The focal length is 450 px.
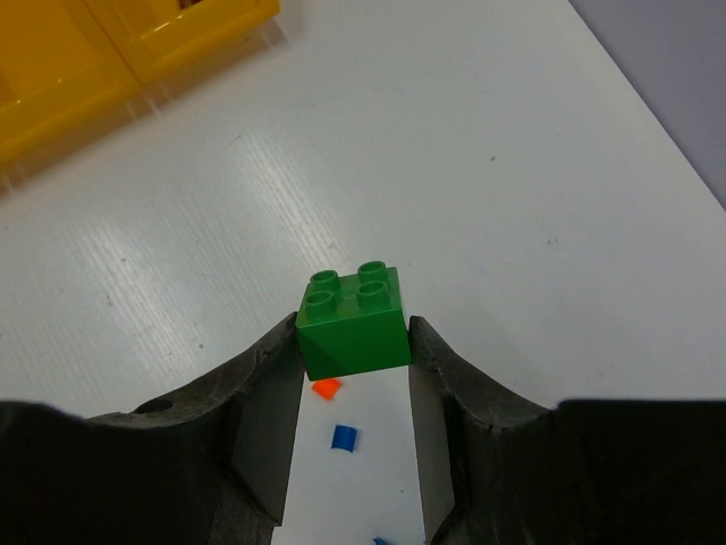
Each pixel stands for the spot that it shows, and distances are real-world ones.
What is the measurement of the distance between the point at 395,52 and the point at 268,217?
0.175 metres

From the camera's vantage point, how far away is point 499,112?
36.9 centimetres

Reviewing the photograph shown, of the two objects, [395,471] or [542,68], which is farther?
[542,68]

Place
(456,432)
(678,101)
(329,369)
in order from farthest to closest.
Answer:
(678,101)
(329,369)
(456,432)

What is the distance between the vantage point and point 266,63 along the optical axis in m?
0.362

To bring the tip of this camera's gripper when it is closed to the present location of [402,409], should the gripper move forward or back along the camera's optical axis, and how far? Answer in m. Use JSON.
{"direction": "forward", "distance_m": 0.176}

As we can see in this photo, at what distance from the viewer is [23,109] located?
0.299m

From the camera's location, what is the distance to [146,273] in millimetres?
329

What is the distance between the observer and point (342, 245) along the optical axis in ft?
1.122

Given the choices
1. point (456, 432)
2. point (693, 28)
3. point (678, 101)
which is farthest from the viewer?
point (678, 101)

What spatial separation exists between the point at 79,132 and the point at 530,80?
367 millimetres

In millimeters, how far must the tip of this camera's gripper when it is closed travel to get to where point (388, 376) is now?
190

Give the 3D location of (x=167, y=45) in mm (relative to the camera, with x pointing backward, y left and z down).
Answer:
(-316, 147, -161)

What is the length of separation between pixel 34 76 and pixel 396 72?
0.285m

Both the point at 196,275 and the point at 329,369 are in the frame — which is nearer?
the point at 329,369

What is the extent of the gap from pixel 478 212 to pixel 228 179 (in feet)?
0.647

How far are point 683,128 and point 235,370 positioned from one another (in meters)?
0.420

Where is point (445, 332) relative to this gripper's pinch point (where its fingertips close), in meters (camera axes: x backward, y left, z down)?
(-0.188, -0.061, 0.028)

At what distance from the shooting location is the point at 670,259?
1.174ft

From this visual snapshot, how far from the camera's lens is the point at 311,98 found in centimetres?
36.0

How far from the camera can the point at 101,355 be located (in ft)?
1.044

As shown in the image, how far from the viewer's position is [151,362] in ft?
1.048

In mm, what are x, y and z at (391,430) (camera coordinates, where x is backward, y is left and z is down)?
(-323, -14, 117)

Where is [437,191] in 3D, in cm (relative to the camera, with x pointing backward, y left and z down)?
(-35.4, -5.2, -6.2)

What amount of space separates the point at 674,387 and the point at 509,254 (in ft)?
0.535

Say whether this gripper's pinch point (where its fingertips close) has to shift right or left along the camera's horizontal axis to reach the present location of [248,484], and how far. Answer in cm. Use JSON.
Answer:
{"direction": "left", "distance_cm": 1.7}
